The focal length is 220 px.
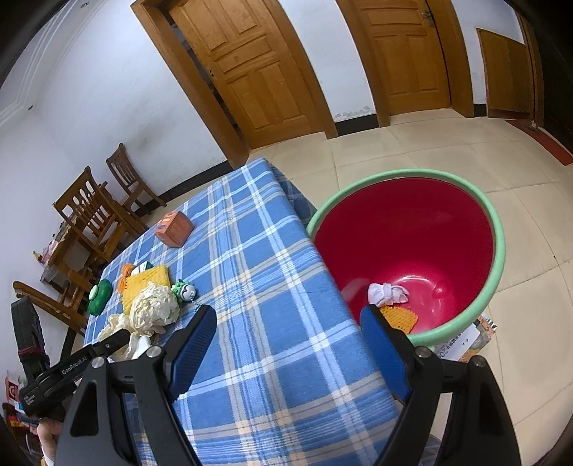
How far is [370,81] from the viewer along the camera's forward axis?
1181 millimetres

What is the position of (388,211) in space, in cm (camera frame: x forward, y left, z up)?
(32.3, -16.3, 6.0)

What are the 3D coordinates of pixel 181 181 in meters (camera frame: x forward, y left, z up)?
(2.023, 1.103, 0.705)

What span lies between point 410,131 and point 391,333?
5.686 ft

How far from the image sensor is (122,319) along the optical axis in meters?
0.203

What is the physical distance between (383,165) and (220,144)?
4.424 ft

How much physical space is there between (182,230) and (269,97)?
70.49 inches

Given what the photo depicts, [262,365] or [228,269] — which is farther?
[228,269]

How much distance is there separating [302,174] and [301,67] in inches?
32.66

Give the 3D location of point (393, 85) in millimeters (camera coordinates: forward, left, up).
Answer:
(1303, -896, 1378)

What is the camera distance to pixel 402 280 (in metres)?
0.404

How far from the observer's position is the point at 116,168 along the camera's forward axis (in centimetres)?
176.2

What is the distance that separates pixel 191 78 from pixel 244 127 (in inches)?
29.16

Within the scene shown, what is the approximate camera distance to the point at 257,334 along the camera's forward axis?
0.187 meters

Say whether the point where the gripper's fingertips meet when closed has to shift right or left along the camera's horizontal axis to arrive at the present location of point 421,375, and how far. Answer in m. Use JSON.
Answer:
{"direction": "right", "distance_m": 0.046}

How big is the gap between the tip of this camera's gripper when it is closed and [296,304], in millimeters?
63

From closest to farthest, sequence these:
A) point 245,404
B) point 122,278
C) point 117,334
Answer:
point 245,404
point 117,334
point 122,278

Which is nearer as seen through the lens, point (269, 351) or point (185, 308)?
point (269, 351)

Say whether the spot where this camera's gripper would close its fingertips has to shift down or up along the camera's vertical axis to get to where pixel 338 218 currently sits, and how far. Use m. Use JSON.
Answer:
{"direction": "up", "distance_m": 0.082}

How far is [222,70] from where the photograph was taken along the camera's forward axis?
1.401m

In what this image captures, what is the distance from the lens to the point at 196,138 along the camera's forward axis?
5.445 ft

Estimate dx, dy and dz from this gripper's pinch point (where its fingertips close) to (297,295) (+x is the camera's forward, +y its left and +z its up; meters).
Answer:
(0.066, -0.008, -0.005)

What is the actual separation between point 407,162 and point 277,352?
130.3 cm

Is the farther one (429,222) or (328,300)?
(429,222)

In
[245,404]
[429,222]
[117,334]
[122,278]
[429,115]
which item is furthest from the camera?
[429,115]

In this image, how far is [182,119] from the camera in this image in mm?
1502

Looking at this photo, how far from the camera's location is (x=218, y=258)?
0.278 m
